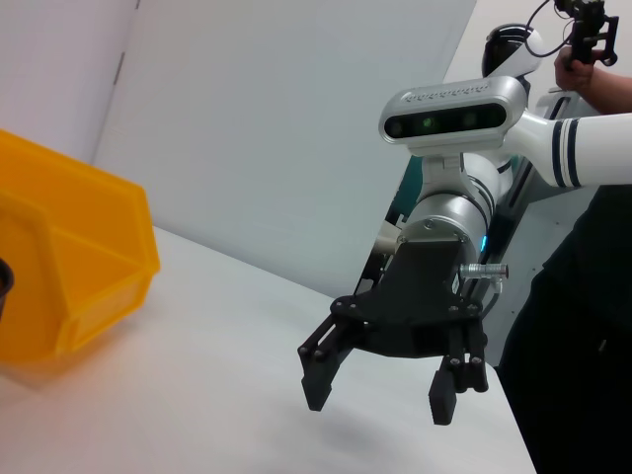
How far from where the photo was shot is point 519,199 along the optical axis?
2.02m

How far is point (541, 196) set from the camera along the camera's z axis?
1967 millimetres

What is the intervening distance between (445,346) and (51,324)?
0.25 metres

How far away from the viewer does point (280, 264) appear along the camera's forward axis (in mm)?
831

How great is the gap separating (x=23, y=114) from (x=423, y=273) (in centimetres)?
46.1

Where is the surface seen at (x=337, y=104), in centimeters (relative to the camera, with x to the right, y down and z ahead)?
(3.6, -17.5, 77.8)

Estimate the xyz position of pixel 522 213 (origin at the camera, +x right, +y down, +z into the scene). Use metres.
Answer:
(0.701, -0.084, 1.985)

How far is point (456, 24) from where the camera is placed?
74.3 cm

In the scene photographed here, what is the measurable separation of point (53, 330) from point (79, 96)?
434mm

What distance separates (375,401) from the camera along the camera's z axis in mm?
563

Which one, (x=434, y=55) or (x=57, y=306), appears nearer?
(x=57, y=306)

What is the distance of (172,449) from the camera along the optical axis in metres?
0.39

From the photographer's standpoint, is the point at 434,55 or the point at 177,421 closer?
the point at 177,421

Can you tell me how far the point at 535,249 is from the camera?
194.5 cm

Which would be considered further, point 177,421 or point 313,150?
point 313,150

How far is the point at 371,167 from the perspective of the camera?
2.599 feet

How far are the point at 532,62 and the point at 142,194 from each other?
5.799 feet
